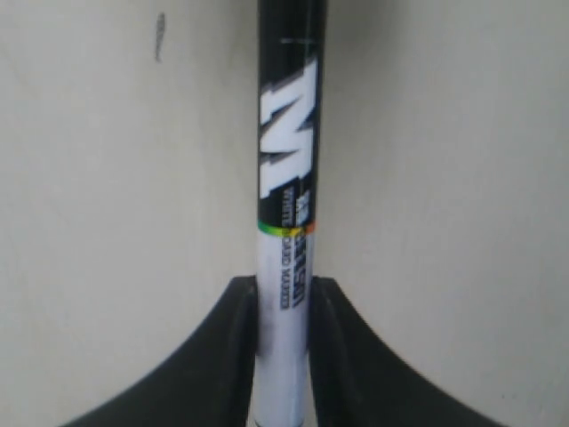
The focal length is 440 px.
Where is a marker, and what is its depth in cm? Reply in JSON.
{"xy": [291, 24], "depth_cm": 8.0}
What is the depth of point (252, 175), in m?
0.15
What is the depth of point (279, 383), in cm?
10.6
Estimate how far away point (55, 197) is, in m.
0.15
